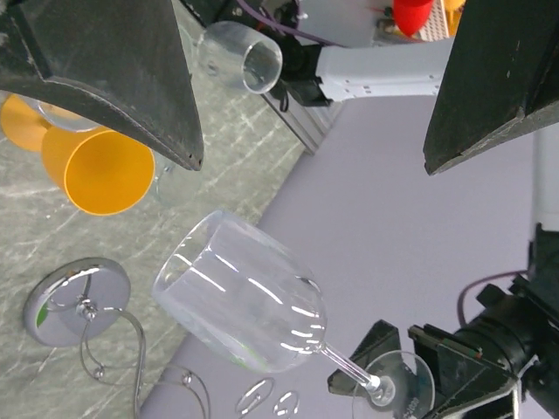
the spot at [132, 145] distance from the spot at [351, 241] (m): 0.493
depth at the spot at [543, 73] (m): 0.074
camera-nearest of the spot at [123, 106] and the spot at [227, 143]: spot at [123, 106]
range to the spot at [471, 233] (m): 0.656
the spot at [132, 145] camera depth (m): 0.378
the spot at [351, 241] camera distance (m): 0.757
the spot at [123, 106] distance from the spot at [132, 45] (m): 0.015
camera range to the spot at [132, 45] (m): 0.089
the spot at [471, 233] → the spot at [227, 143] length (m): 0.461
